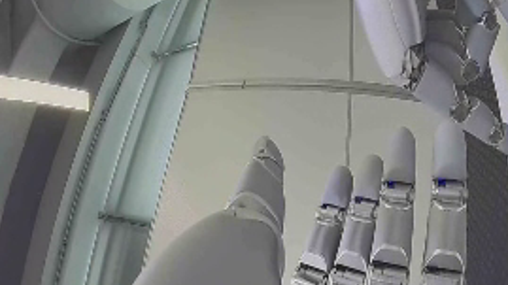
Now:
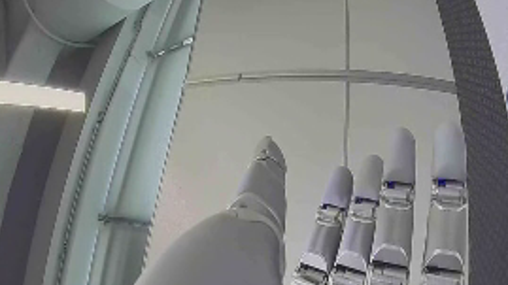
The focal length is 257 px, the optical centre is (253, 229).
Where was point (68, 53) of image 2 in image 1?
[73, 51]
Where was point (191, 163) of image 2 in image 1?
[193, 166]
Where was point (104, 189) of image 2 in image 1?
[106, 188]
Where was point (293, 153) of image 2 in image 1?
[292, 156]
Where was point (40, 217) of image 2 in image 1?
[41, 214]
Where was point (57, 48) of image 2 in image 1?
[62, 45]
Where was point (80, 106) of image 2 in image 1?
[83, 104]
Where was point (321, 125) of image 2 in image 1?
[323, 135]
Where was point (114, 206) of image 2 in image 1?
[115, 205]
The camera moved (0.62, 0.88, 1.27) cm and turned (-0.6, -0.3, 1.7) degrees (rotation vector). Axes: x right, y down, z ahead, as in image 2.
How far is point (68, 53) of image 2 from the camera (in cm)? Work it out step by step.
Match in image 1: (73, 51)
Lens distortion: too large to triangulate
Depth ≈ 144.3 cm
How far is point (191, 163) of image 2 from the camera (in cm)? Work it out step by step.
Match in image 1: (193, 166)
Lens distortion: too large to triangulate
Depth ≈ 120.5 cm
